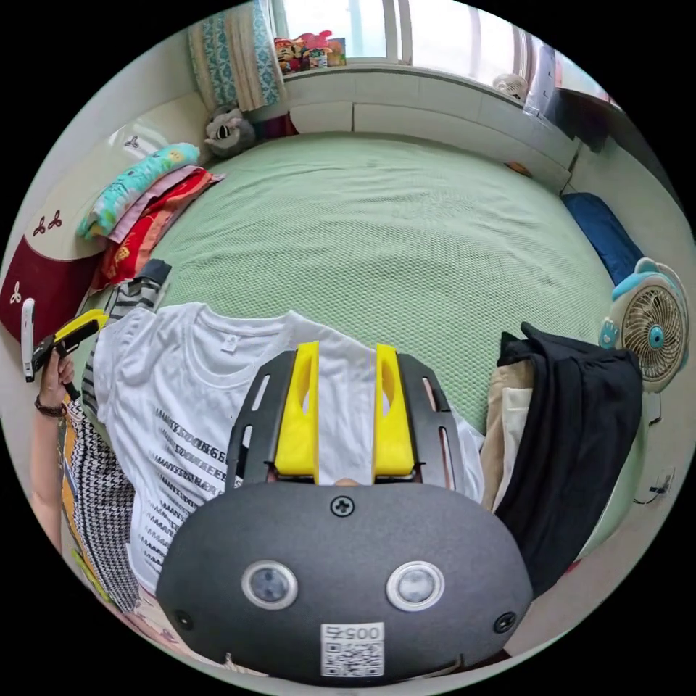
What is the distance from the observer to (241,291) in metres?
0.327

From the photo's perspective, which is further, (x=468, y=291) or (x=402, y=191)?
(x=402, y=191)

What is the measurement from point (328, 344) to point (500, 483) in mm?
265

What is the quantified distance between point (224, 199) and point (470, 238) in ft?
2.548

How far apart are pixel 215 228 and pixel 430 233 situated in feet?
1.817

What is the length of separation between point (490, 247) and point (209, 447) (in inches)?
24.81

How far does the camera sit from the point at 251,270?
1.130 feet

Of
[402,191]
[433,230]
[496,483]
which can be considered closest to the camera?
[496,483]

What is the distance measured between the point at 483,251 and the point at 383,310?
26.7 centimetres

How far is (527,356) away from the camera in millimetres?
182

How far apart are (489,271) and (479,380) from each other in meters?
0.218

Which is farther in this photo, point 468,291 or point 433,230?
point 433,230

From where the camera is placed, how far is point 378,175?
1.622 feet

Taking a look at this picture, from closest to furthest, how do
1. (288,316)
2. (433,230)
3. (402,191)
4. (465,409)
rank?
1. (465,409)
2. (288,316)
3. (433,230)
4. (402,191)

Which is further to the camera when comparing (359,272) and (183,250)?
(183,250)

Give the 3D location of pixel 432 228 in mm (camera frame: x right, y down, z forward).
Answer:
(172, -259, 360)

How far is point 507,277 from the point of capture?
1.003ft

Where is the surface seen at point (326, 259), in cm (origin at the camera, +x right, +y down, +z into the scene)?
(-4.2, -16.6, 33.8)

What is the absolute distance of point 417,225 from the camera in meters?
0.366

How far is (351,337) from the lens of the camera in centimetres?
28.1

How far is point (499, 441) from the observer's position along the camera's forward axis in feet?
0.572

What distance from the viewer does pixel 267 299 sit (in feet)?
1.040

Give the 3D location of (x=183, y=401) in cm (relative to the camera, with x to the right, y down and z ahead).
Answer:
(-27.7, 8.0, 26.4)
